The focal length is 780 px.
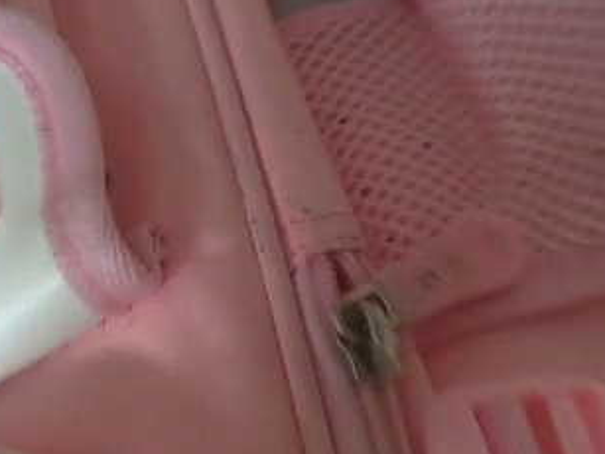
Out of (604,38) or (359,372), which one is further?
(604,38)

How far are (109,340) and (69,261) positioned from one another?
1.6cm

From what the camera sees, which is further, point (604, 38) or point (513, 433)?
point (604, 38)

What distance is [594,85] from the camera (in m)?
0.144

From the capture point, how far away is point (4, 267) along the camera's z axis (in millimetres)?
128

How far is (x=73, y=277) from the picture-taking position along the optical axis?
4.84 inches

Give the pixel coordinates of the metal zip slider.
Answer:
[365,332]

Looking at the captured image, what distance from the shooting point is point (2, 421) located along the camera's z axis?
0.136 meters

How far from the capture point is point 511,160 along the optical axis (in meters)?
0.146

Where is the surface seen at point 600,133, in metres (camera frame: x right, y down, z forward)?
(0.053, -0.016, 0.142)

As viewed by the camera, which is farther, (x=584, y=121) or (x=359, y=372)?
(x=584, y=121)

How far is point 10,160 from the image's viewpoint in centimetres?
13.1

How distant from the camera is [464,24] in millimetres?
155

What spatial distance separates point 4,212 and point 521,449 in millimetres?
91

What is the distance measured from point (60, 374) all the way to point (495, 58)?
0.099 metres

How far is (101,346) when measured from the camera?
0.131 m

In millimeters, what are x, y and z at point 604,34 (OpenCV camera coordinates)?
(54, -34, 146)
